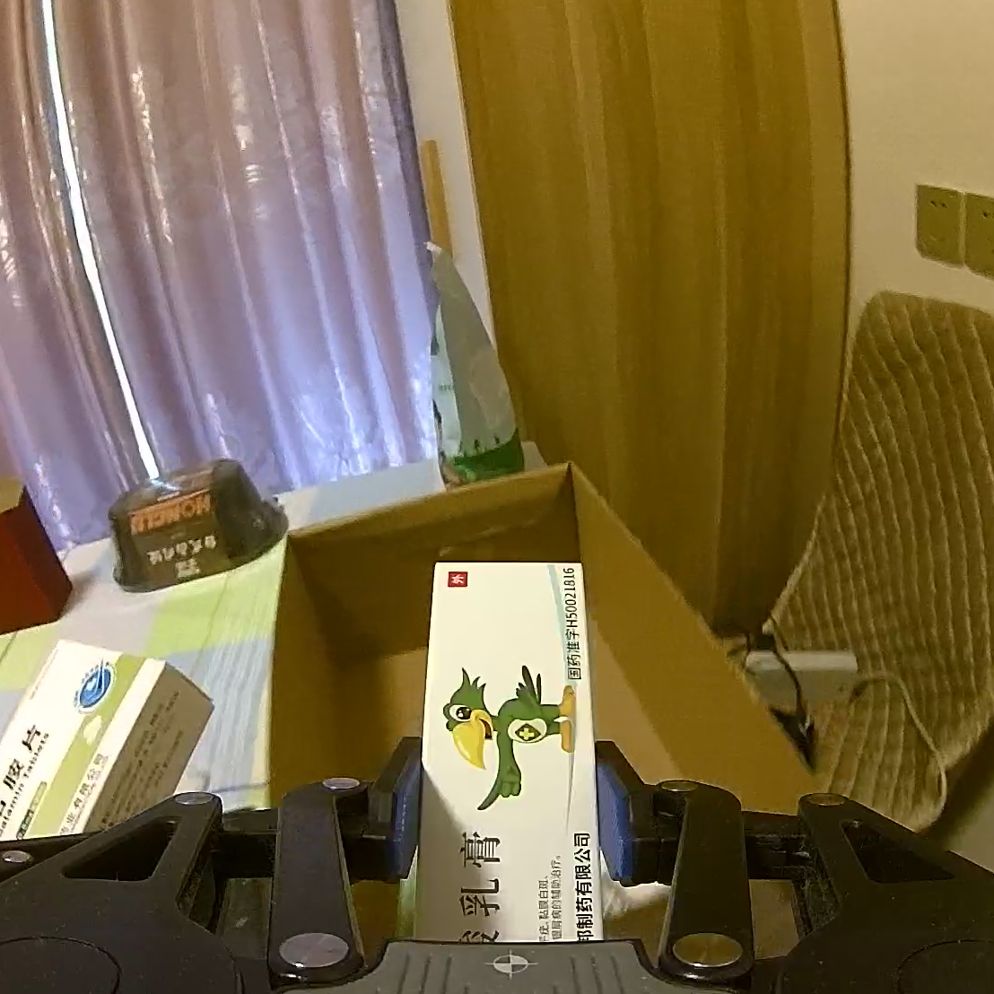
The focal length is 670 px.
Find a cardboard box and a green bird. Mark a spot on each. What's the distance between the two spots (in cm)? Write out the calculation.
Cardboard box: at (105, 729), depth ≈ 16.7 cm
Green bird: at (523, 721), depth ≈ 13.5 cm
Offset in the image plane ≈ 12.1 cm
Depth offset = 16.7 - 13.5 = 3.2 cm
Total distance = √(offset in the image plane² + depth offset²) = √(12.1² + 3.2²) = 12.5 cm
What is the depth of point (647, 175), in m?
0.662
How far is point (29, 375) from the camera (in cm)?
132.3
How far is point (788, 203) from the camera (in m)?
0.701
